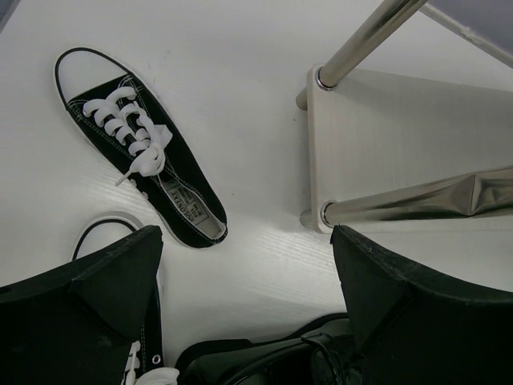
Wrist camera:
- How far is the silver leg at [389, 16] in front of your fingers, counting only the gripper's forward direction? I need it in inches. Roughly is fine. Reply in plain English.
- Measured along the approach axis, the fingertips are short of the silver leg at [389, 16] by 7 inches.
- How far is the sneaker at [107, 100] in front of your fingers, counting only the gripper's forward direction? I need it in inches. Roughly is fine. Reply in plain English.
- Measured along the approach axis, the fingertips are short of the sneaker at [107, 100] by 7 inches.
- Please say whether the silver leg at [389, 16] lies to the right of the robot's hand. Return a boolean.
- true
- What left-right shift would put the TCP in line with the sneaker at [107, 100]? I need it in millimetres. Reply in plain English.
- The lateral move that lines the hand up with the sneaker at [107, 100] is 143 millimetres left.
